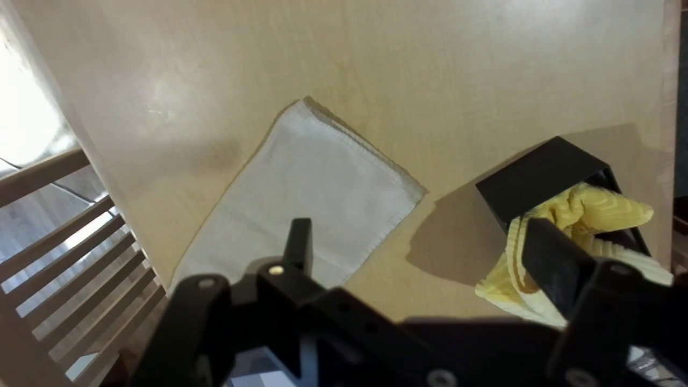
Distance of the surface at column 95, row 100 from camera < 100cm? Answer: Yes
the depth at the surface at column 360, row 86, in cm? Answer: 48.6cm
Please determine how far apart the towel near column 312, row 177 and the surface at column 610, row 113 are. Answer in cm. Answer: 38.6cm
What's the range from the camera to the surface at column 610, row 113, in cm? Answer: 49.2cm
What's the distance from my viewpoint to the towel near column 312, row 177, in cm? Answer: 52.9cm
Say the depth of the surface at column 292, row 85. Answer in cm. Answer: 48.6cm
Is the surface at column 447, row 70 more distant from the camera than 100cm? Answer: No
